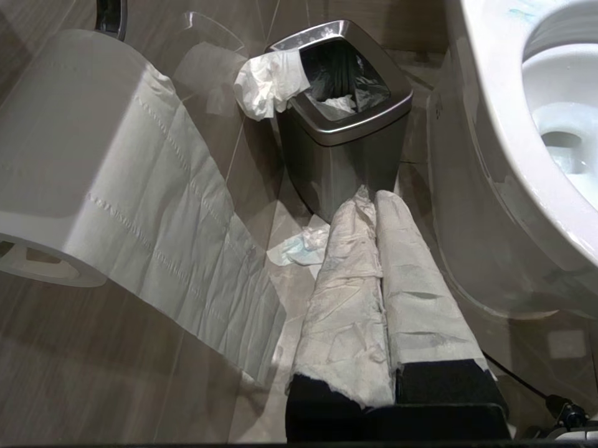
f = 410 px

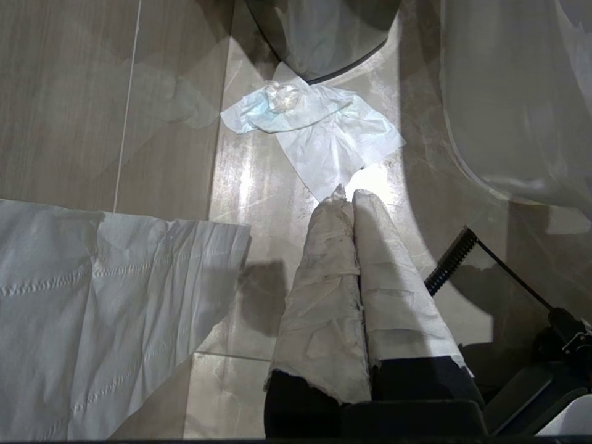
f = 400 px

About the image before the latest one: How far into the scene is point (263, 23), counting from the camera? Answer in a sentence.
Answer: It's 67.7 centimetres away.
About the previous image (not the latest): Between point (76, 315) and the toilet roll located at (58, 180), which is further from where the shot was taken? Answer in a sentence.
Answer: Point (76, 315) is more distant.
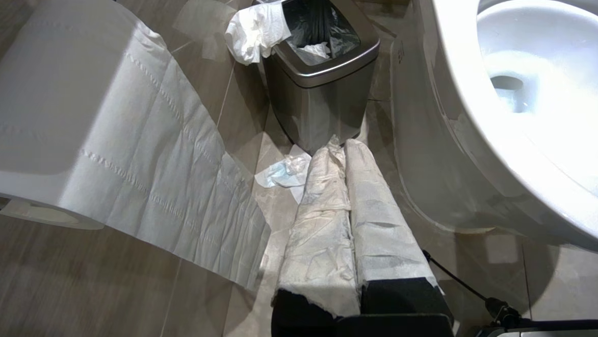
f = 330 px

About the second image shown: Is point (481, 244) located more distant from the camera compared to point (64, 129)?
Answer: yep
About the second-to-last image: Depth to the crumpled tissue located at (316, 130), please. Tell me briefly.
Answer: Maybe 63.2 centimetres.
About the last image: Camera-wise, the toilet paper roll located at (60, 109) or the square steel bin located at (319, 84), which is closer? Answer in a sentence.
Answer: The toilet paper roll is closer.
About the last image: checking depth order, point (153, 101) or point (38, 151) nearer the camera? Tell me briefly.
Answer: Point (38, 151), I think.
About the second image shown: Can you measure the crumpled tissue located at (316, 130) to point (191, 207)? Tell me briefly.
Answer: Looks like 22.9 centimetres.
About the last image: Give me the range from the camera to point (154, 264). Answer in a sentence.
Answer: The camera is 38.2 centimetres from point (154, 264).
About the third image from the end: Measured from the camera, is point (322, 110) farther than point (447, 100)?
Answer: nope
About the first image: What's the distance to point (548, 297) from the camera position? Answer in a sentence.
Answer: It's roughly 57.6 centimetres from the lens.
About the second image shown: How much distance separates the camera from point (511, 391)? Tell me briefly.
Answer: Roughly 42.2 centimetres from the viewpoint.
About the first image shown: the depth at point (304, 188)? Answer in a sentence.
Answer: Its depth is about 79.1 centimetres.
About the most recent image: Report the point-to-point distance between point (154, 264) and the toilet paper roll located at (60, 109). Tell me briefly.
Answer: About 28.1 centimetres.
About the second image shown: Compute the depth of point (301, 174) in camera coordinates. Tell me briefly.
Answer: Somewhere near 63.7 centimetres.
